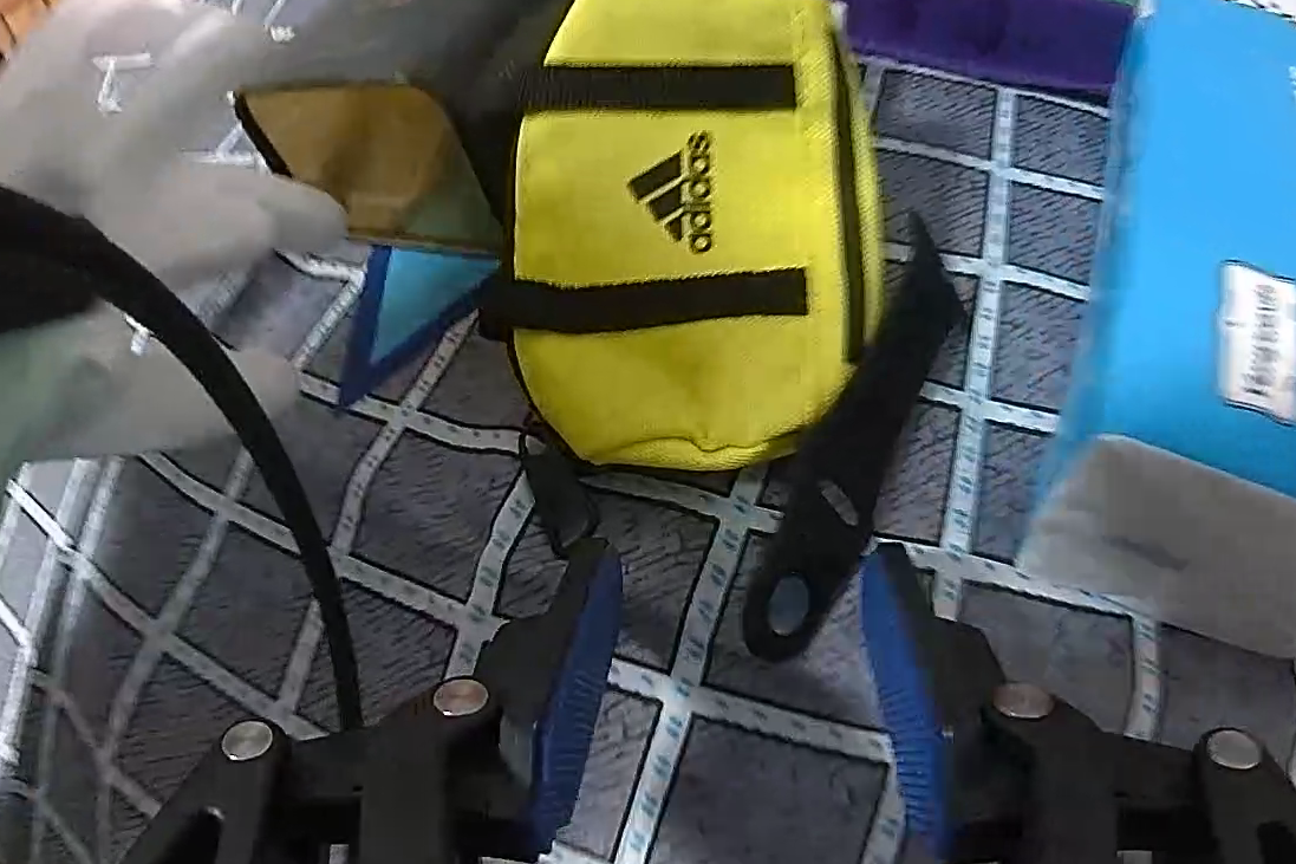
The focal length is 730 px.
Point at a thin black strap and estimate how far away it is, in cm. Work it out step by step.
Location: (756, 293)
Opposite edges: (479, 304), (806, 298)
Size in pixels = sqrt((806 - 479)**2 + (304 - 298)**2) = 327 px
Real size ~ 6.6 cm
Depth = focal length * real size / size in pixels = 730 * 6.6 / 327 = 14.7 cm
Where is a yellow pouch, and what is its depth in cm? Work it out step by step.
Location: (690, 293)
Opposite edges: (509, 207), (880, 240)
Size in pixels = sqrt((880 - 509)**2 + (240 - 207)**2) = 372 px
Real size ~ 7.7 cm
Depth = focal length * real size / size in pixels = 730 * 7.7 / 372 = 15.1 cm
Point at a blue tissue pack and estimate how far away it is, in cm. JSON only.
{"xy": [1268, 469], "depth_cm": 8.1}
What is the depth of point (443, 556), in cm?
13.9
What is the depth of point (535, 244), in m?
0.143
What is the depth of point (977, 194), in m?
0.188
